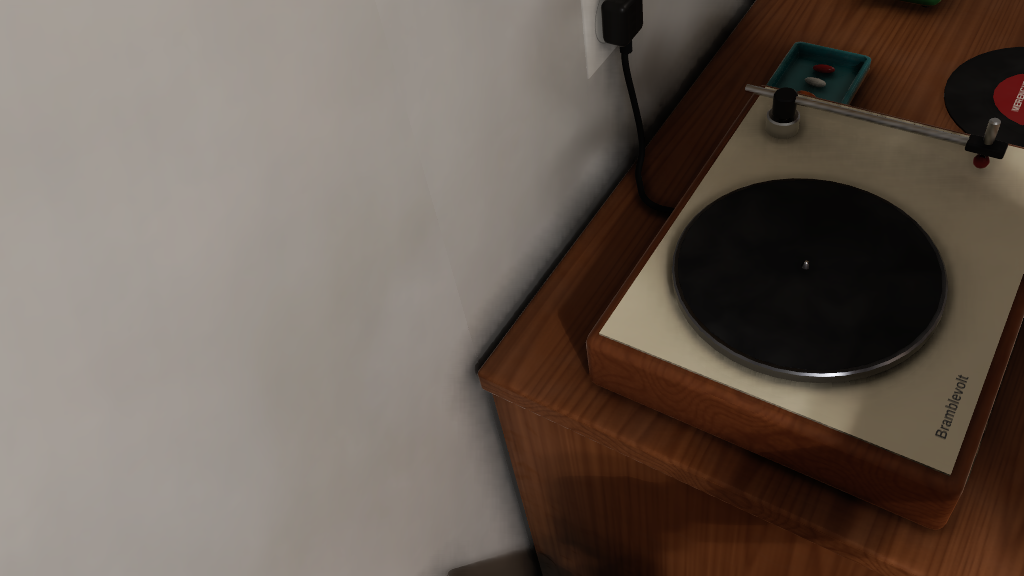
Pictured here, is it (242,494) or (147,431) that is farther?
(242,494)

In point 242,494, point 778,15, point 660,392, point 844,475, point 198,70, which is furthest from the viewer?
point 778,15

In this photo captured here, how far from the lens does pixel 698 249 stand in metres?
0.685

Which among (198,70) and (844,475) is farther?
(844,475)

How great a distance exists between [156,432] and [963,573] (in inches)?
19.82

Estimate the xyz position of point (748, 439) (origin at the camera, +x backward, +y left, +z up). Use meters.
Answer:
(-0.634, -0.169, -0.109)

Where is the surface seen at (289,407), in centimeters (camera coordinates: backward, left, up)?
(-55.4, 13.9, -7.5)

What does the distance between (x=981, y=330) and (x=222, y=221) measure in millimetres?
508

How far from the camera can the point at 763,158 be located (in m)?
0.758

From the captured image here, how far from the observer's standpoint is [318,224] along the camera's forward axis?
0.518 m

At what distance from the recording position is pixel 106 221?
0.394 meters

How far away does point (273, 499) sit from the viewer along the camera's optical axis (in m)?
0.572

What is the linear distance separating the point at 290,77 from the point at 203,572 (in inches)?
11.85

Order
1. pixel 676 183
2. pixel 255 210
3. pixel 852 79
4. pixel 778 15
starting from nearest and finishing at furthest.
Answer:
pixel 255 210, pixel 676 183, pixel 852 79, pixel 778 15

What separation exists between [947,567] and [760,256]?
0.246 meters

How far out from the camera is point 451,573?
862 mm

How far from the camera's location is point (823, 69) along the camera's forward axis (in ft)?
2.963

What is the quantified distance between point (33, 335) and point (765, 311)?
1.530 feet

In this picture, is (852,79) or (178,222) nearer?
(178,222)

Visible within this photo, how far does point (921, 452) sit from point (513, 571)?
56.4 centimetres

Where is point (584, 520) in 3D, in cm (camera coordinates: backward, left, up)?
(-86.6, -7.1, -22.8)

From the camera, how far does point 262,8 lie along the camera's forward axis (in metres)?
0.429

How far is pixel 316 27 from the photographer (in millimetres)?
463
